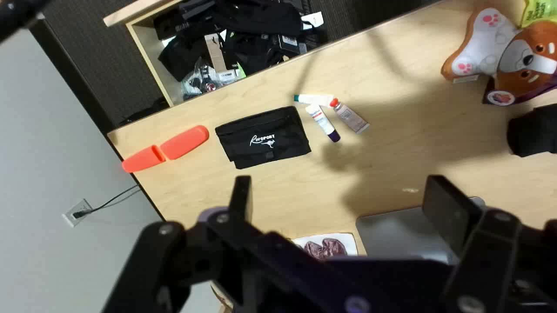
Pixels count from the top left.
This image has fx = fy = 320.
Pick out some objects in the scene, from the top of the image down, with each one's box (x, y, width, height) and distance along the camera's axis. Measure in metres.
- black cloth: [213, 0, 89, 37]; 0.647 m
- corgi plush toy: [441, 8, 116, 98]; 0.427 m
- white card: [301, 11, 23, 19]; 0.656 m
- black cloth: [221, 31, 62, 45]; 0.689 m
- black cloth: [158, 36, 53, 46]; 0.784 m
- clear plastic bag: [181, 57, 43, 43]; 0.816 m
- small tube: [294, 94, 40, 13]; 0.566 m
- small tube: [330, 98, 39, 36]; 0.570 m
- small tube: [305, 104, 35, 38]; 0.573 m
- black cloth: [507, 104, 50, 53]; 0.478 m
- black fabric pouch: [215, 107, 96, 62]; 0.604 m
- gray laptop: [356, 197, 129, 67]; 0.652 m
- wall power outlet: [62, 199, 29, 28]; 1.401 m
- white card: [292, 233, 66, 23]; 0.709 m

